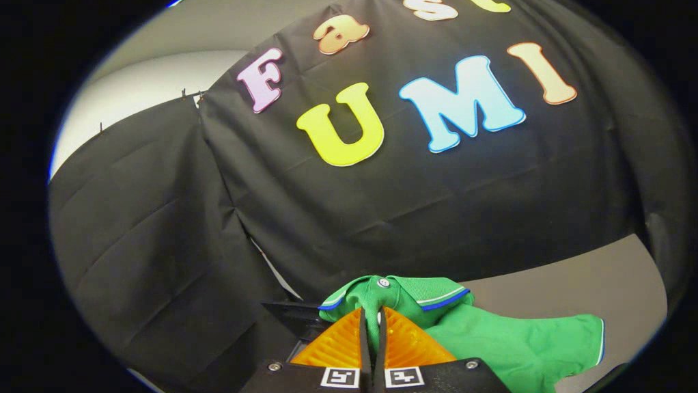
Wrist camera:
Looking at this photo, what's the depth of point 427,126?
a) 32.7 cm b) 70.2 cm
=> b
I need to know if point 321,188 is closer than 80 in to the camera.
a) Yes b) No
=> a
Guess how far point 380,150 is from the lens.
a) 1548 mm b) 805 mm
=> b
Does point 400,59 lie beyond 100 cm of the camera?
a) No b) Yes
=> a
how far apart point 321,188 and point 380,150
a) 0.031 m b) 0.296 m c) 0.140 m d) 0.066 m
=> b
